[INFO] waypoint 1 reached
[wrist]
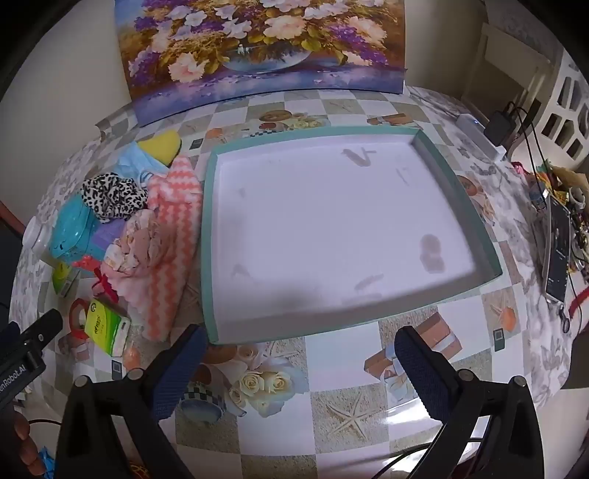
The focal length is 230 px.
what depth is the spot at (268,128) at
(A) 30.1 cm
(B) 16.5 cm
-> (A) 30.1 cm
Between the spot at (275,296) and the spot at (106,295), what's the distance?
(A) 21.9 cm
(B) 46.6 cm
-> (A) 21.9 cm
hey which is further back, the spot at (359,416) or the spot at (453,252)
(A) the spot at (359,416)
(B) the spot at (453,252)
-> (B) the spot at (453,252)
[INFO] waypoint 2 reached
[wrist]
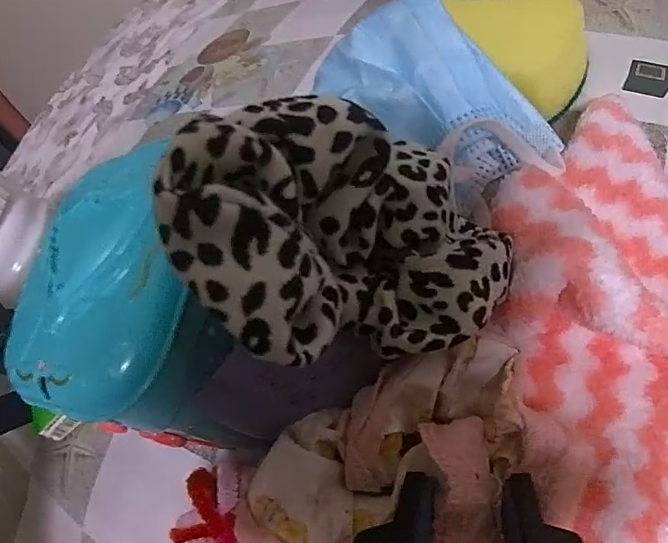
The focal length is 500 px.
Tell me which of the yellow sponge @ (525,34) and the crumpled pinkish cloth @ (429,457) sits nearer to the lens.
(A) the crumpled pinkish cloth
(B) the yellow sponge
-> (A) the crumpled pinkish cloth
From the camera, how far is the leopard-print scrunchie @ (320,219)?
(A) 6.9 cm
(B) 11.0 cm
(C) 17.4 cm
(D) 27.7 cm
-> (B) 11.0 cm
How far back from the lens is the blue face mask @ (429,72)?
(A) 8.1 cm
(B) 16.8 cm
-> (B) 16.8 cm
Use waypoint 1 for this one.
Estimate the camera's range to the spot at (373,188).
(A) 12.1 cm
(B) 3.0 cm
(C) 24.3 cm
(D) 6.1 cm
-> (C) 24.3 cm
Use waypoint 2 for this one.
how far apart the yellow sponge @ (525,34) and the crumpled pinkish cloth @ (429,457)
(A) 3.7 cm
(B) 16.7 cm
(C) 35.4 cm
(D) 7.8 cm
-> (B) 16.7 cm
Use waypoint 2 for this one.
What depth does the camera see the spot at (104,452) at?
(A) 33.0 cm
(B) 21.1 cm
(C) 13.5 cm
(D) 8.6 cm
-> (B) 21.1 cm
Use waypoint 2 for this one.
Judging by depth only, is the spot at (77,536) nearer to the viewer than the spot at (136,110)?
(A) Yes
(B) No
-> (A) Yes
